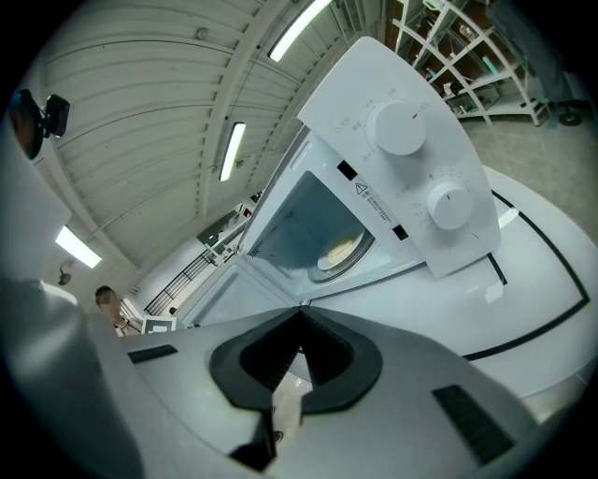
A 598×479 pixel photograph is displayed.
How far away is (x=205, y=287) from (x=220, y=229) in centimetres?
387.3

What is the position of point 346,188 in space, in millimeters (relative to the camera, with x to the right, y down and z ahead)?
(54, -59, 158)

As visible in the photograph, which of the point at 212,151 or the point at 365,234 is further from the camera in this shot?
the point at 212,151

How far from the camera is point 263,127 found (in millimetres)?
2534

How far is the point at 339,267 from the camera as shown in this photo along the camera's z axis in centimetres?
28.0

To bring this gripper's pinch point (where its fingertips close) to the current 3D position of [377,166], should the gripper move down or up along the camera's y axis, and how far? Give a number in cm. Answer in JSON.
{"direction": "up", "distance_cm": 11.4}

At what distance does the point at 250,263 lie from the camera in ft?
1.176

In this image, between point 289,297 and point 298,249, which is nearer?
point 289,297

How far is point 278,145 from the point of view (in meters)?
3.388

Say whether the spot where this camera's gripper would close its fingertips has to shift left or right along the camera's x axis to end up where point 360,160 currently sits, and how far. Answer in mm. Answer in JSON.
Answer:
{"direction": "right", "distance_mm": 58}

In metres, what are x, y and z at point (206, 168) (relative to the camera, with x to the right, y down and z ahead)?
(-1.634, -1.213, 2.060)

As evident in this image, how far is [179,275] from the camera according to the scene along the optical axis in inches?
124.16

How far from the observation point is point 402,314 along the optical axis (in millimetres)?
158

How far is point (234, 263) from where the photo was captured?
0.334m

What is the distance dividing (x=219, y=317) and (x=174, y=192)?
2.722 m

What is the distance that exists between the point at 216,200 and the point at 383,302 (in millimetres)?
3708

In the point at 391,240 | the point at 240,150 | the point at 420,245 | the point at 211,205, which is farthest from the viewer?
the point at 211,205

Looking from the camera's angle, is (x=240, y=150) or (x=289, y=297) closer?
(x=289, y=297)

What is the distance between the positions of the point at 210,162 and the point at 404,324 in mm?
2825

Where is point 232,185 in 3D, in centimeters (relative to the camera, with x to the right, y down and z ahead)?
(-168.6, -129.8, 317.6)

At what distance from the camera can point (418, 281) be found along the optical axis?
17.1 cm

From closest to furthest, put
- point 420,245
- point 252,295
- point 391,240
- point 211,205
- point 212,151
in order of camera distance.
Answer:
1. point 420,245
2. point 391,240
3. point 252,295
4. point 212,151
5. point 211,205

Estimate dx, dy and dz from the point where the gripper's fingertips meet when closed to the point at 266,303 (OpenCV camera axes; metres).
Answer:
(-0.080, 0.117, 0.236)

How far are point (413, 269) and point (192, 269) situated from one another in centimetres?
451.7

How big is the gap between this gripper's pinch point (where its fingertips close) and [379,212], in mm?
141

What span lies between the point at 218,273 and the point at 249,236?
0.398ft

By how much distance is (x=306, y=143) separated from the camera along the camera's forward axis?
0.469 feet
